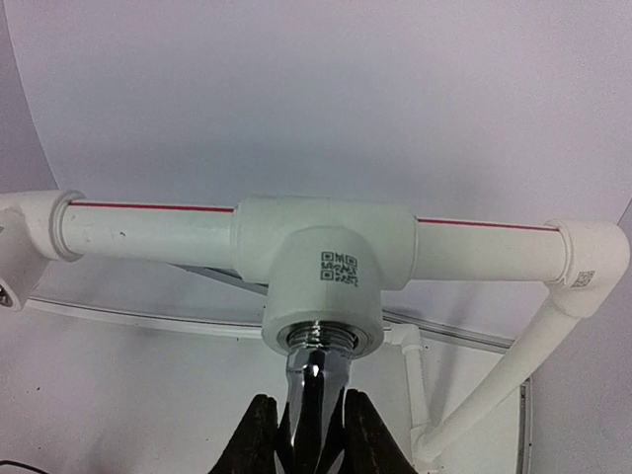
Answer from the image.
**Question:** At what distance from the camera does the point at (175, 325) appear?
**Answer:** roughly 20.9 inches

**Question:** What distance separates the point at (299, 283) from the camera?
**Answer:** roughly 4.1 inches

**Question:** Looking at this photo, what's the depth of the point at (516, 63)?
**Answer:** roughly 11.1 inches

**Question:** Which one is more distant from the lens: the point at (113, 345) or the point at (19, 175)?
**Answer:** the point at (19, 175)

